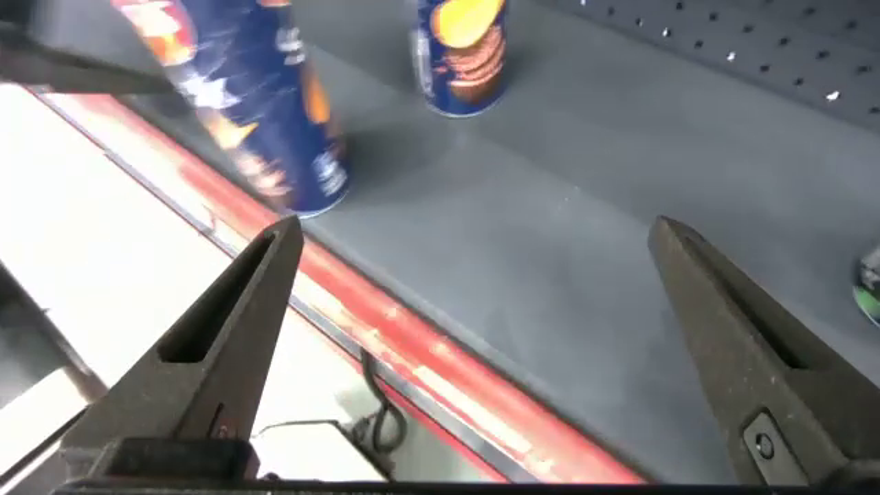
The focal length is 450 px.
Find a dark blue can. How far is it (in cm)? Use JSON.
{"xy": [459, 35], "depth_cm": 28.4}
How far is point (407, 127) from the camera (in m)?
0.35
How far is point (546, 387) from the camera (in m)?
0.26
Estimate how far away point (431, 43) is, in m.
0.29
